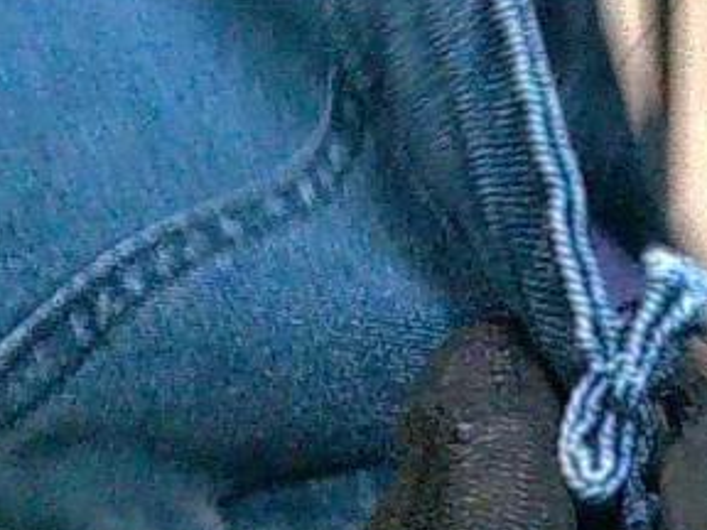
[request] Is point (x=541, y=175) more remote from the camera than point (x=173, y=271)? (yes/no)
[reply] No.
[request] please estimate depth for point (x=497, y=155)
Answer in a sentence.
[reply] Point (x=497, y=155) lies at roughly 3.1 inches from the camera.
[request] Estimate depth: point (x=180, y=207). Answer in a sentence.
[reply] As far as I can tell, point (x=180, y=207) is 4.9 inches from the camera.
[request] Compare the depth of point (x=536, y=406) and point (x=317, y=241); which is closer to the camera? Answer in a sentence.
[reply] Measured from the camera, the closer of point (x=536, y=406) and point (x=317, y=241) is point (x=536, y=406).
